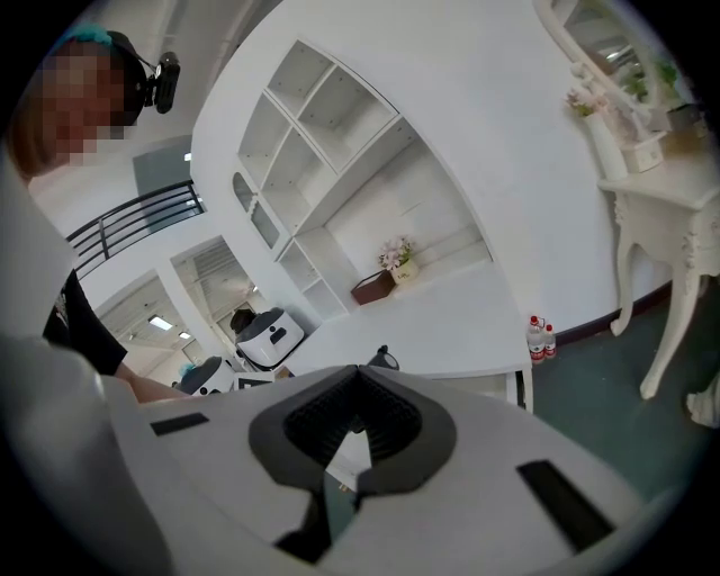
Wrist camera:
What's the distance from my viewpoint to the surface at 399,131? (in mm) Approximately 421mm.
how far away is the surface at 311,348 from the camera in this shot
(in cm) Roughly 82.0cm.
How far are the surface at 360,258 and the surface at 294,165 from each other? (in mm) My estimate is 631mm.
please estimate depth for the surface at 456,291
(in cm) The surface at 456,291 sits about 45.8cm away.
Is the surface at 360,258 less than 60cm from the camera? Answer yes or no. No.
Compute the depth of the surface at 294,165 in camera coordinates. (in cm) It's about 75.7cm away.
